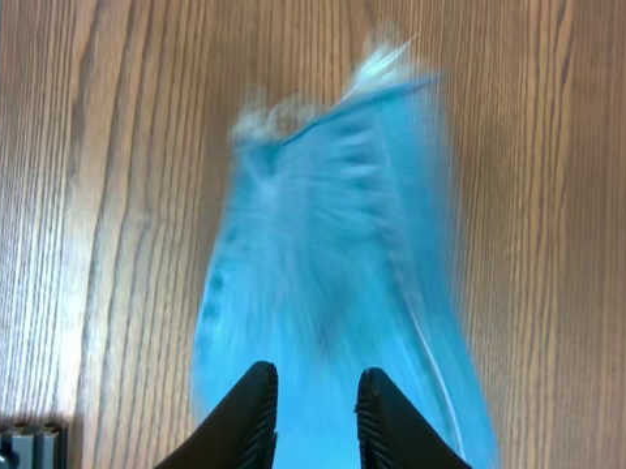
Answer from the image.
### What's the depth to pixel (270, 48), in inches? Number only.
12.3

### Guess how far pixel (159, 233) is from the lens. Answer in inches. Number only.
12.0

### What's the range from the camera to pixel (578, 420), in inches? Number only.
13.1

